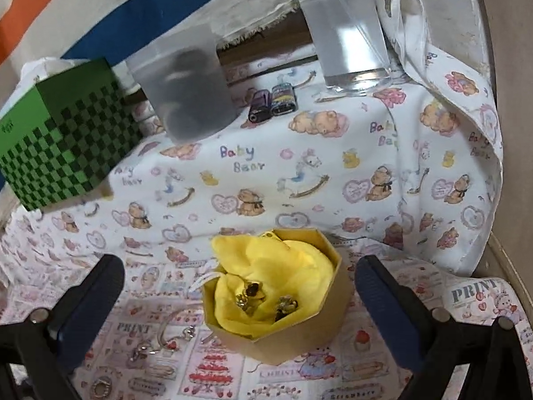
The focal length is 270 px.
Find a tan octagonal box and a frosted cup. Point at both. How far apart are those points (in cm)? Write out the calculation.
Tan octagonal box: pixel (278, 340), depth ≈ 16.3 cm
Frosted cup: pixel (183, 87), depth ≈ 24.0 cm
Gap across the image ≈ 21.1 cm
Depth gap = 24.0 - 16.3 = 7.7 cm
Distance = sqrt(gap across the image^2 + depth gap^2) = sqrt(21.1^2 + 7.7^2) = 22.5 cm
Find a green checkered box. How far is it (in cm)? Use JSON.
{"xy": [64, 139], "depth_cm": 23.5}
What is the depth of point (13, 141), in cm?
24.5
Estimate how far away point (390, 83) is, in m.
0.209
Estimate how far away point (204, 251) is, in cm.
31.9
